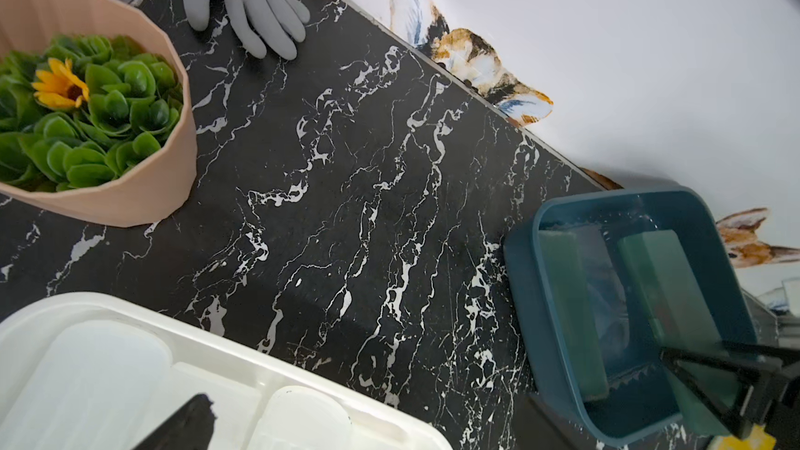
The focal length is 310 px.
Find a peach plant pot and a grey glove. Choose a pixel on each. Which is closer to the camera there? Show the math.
Peach plant pot: at (76, 109), depth ≈ 18.3 cm
Grey glove: at (249, 7), depth ≈ 35.4 cm
Compare the depths: 18.3 < 35.4
Answer: peach plant pot
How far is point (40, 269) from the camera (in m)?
0.26
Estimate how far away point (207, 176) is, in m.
0.32
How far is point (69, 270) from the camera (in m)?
0.27
